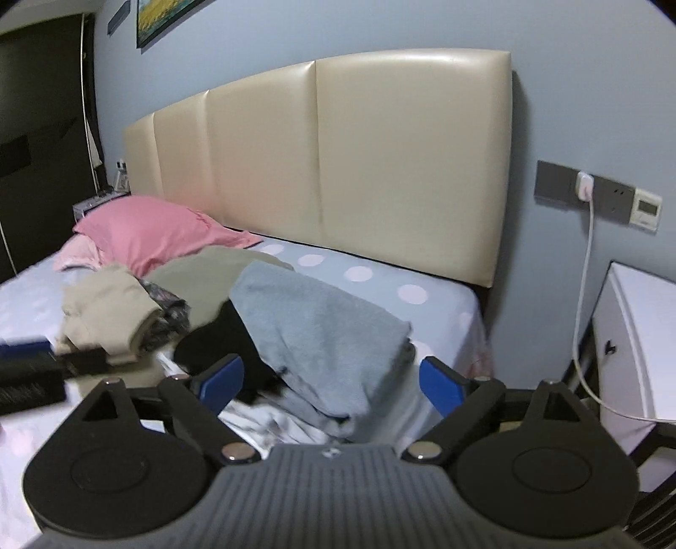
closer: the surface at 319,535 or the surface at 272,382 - The surface at 319,535
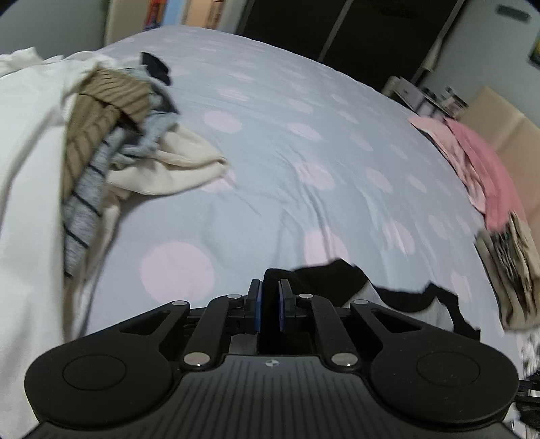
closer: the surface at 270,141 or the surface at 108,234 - The surface at 108,234
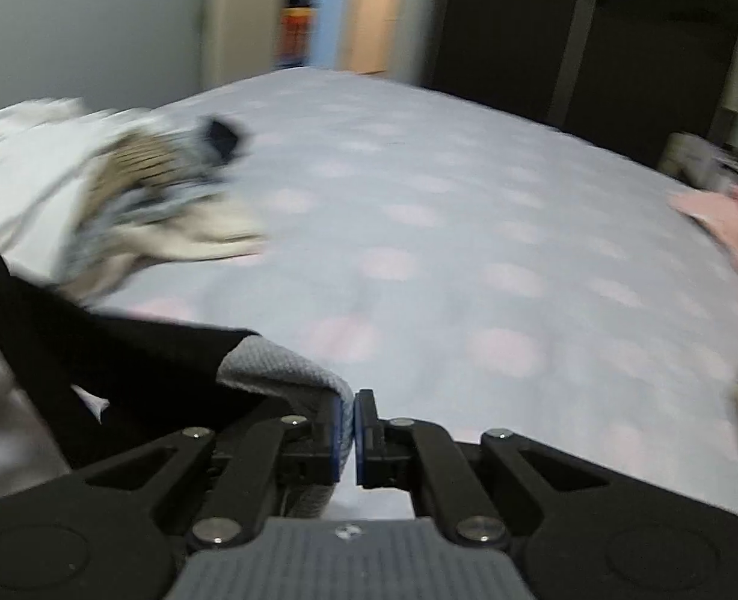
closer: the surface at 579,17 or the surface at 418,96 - The surface at 418,96
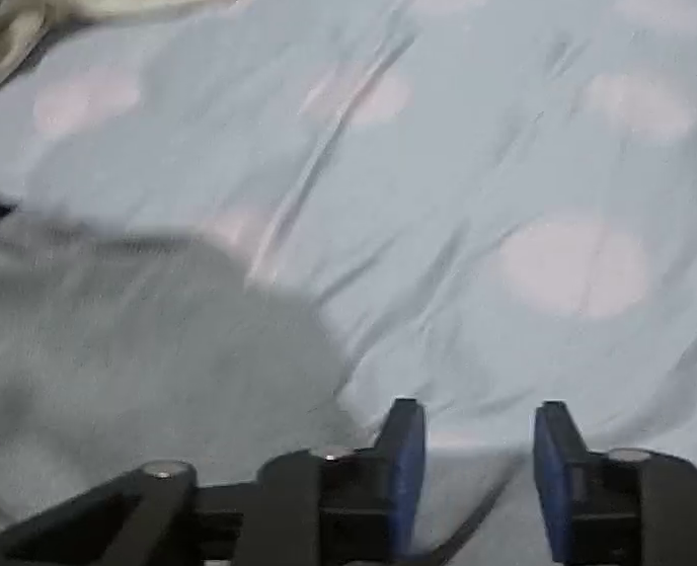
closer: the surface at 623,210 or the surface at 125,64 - The surface at 623,210
